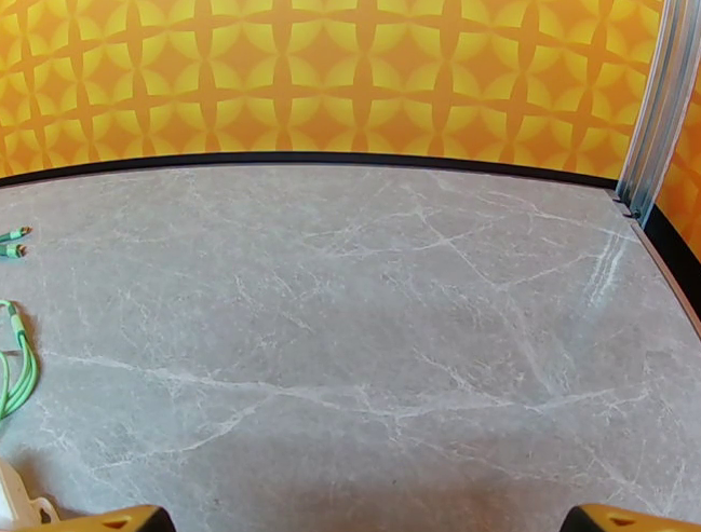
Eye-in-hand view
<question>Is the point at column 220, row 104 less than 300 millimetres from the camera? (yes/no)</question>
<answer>No</answer>
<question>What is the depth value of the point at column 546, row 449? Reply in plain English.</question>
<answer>Looking through the camera, the point at column 546, row 449 is about 196 millimetres away.</answer>
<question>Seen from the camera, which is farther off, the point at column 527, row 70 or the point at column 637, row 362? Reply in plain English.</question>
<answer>Of the point at column 527, row 70 and the point at column 637, row 362, the one farther from the camera is the point at column 527, row 70.</answer>
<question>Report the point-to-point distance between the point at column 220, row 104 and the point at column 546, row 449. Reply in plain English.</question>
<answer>Taking depth into account, the point at column 220, row 104 and the point at column 546, row 449 are 402 millimetres apart.</answer>
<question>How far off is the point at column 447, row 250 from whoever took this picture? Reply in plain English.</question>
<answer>In camera coordinates, the point at column 447, row 250 has a depth of 317 millimetres.</answer>
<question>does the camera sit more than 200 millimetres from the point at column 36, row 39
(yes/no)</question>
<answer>Yes</answer>
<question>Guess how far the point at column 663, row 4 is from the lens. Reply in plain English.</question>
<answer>Looking through the camera, the point at column 663, row 4 is about 312 millimetres away.</answer>
